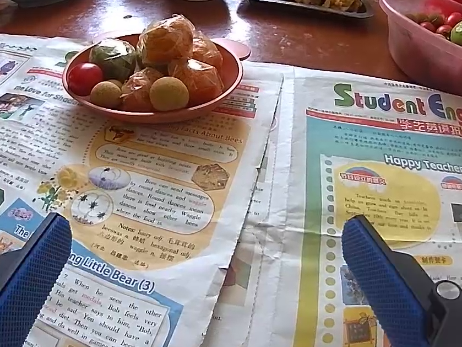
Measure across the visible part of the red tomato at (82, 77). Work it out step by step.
Physical span: about 2.9 cm
Endpoints: (70, 90), (96, 64)
Span in pixels = sqrt((96 - 70)^2 + (90 - 64)^2) = 37 px
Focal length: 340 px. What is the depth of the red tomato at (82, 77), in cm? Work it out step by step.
Depth = focal length * physical span / span in pixels = 340 * 2.9 / 37 = 26.6 cm
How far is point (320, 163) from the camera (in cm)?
22.9
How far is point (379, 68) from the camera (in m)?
0.337
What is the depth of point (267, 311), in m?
0.150
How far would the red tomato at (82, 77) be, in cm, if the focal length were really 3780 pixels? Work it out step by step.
Depth = focal length * physical span / span in pixels = 3780 * 2.9 / 37 = 296.3 cm
